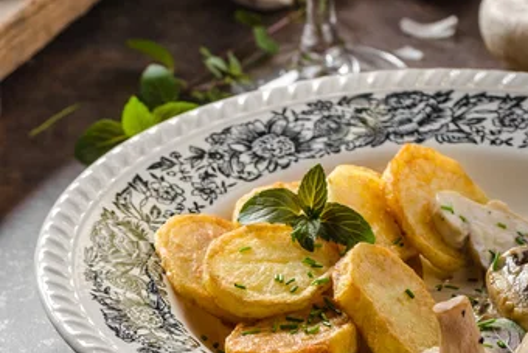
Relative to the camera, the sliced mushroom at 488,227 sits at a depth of 78.0 centimetres.
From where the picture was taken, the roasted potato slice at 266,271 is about 74.4 centimetres away.
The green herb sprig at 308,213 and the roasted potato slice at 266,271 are 2.7 centimetres apart.
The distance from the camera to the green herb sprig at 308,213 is 75.8 centimetres.
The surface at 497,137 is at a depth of 84.4 centimetres.
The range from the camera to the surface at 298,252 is 75.5 centimetres.
